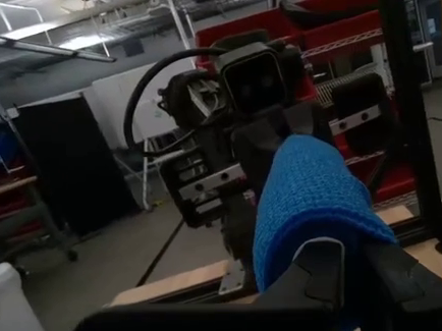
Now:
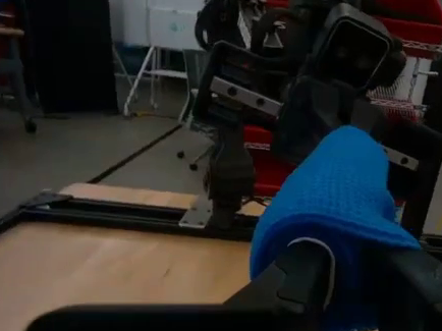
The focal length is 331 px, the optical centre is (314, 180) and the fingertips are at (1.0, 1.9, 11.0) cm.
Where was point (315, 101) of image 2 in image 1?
[255, 141]
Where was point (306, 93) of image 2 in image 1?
[245, 141]
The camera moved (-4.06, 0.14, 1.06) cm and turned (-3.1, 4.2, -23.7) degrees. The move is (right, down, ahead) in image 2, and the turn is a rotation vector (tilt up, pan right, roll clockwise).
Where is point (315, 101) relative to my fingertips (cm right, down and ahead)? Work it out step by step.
Match in image 1: (255, 141)
Lens distortion: small
Corrected for the turn = (255, 141) rotated by (3.1, -4.2, 23.7) degrees = (255, 97)
Parallax in x = 255 - 315 = -60 px
Pixels from centre = 255 - 314 = -59 px
Depth = (focal length · move right - pixels from centre · move ahead) / parallax = (331 · (-4.06) - (-59) · 1.06) / (-60) = (-1343.86 - (-62.54)) / (-60) = -1281.32 / (-60) = 21.4 cm
Right of the camera = (x - centre x) · depth / focal length = (315 - 314) · 21.4 / 331 = 0.1 cm
Down from the camera = (y - centre y) · depth / focal length = (101 - 180) · 21.4 / 331 = -5.1 cm
Offset = (right, down, depth) - fingertips = (0.1, -5.1, 21.4) - (1.0, 1.9, 11.0) = (-0.9, -7.0, 10.4) cm
Would the fingertips close on that exact spot? no
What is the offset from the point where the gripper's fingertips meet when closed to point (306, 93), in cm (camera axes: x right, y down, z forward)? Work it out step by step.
Match in image 1: (245, 141)
Lens distortion: small
Corrected for the turn = (245, 141) rotated by (3.1, -4.2, 23.7) degrees = (245, 92)
Parallax in x = 245 - 306 = -61 px
Pixels from centre = 245 - 314 = -69 px
Depth = (focal length · move right - pixels from centre · move ahead) / parallax = (331 · (-4.06) - (-69) · 1.06) / (-61) = (-1343.86 - (-73.14)) / (-61) = -1270.72 / (-61) = 20.8 cm
Right of the camera = (x - centre x) · depth / focal length = (306 - 314) · 20.8 / 331 = -0.5 cm
Down from the camera = (y - centre y) · depth / focal length = (93 - 180) · 20.8 / 331 = -5.5 cm
Offset = (right, down, depth) - fingertips = (-0.5, -5.5, 20.8) - (1.0, 1.9, 11.0) = (-1.5, -7.4, 9.8) cm
Would the fingertips close on that exact spot? no
